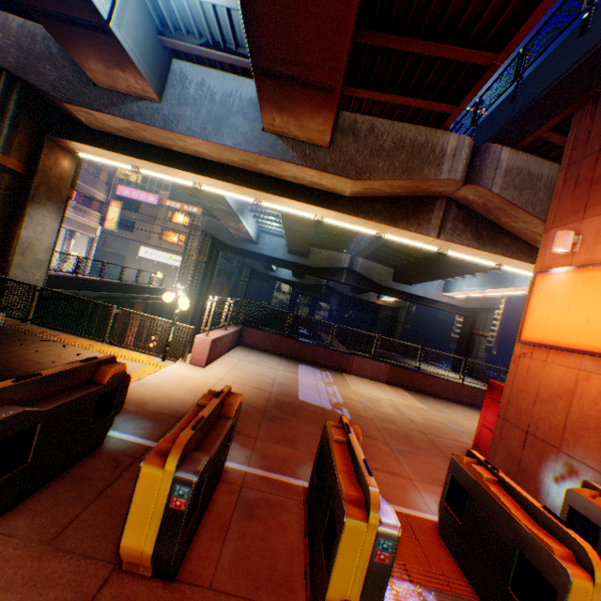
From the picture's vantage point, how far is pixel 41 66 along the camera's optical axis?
9344 mm

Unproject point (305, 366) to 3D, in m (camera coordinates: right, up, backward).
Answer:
(0.23, -3.01, -13.67)

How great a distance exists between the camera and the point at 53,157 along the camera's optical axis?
11.1m

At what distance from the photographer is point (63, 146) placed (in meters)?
11.4

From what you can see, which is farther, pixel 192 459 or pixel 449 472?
pixel 449 472

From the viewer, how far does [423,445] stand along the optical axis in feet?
24.9

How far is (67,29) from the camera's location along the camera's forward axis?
7.31 m

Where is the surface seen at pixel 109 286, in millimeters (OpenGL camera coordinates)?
(-13325, 949, -20953)

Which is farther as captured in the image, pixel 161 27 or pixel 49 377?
pixel 161 27

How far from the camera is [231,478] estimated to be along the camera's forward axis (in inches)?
168

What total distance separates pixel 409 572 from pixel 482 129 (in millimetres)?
14266

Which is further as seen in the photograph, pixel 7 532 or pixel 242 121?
pixel 242 121

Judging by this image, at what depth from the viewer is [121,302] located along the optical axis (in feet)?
70.8

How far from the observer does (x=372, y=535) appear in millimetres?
2482

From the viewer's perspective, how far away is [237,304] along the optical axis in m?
56.4

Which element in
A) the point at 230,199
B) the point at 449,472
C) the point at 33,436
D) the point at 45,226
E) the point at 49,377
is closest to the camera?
the point at 33,436

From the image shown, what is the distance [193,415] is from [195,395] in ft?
12.4

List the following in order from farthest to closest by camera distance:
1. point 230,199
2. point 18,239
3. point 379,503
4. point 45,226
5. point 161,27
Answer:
point 230,199
point 45,226
point 18,239
point 161,27
point 379,503

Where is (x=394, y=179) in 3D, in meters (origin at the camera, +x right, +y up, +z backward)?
(2.94, 3.76, -9.37)

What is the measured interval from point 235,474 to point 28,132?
1323 centimetres

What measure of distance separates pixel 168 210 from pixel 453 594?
160 ft

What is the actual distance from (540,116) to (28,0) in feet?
43.0

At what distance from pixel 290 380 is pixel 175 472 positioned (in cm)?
815
